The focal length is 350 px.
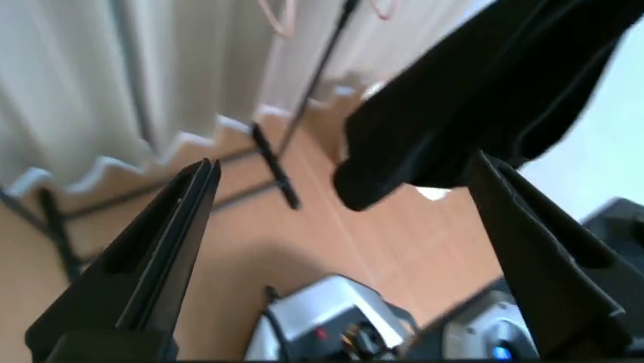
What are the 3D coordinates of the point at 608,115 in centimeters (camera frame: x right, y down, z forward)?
(105.6, -24.3, 126.5)

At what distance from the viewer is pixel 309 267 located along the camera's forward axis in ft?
4.263

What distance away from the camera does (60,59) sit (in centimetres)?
75.8

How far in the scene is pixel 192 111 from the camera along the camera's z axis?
117.5 cm

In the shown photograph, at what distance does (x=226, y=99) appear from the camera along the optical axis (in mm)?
1293

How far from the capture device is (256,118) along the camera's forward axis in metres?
1.429

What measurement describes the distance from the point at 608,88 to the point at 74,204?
1.899m

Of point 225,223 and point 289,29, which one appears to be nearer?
point 289,29

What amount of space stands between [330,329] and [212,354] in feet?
1.332

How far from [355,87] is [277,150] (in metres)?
0.561

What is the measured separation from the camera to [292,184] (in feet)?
4.654

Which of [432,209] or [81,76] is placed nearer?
[81,76]

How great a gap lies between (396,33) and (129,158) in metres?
1.136

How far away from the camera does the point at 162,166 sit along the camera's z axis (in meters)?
1.272

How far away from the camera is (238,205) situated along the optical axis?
130.6 centimetres

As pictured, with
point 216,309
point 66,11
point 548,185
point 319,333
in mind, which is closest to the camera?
point 66,11

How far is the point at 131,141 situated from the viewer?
1065mm

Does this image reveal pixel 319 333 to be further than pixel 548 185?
No

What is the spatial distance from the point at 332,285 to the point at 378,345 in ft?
0.783

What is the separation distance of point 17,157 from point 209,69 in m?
0.585

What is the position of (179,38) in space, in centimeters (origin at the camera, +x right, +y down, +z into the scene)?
(-36.8, -37.0, 87.8)

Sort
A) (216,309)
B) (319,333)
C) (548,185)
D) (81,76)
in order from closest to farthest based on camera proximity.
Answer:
(81,76), (319,333), (216,309), (548,185)

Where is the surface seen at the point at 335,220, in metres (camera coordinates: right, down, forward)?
(0.055, 0.158, 1.417)
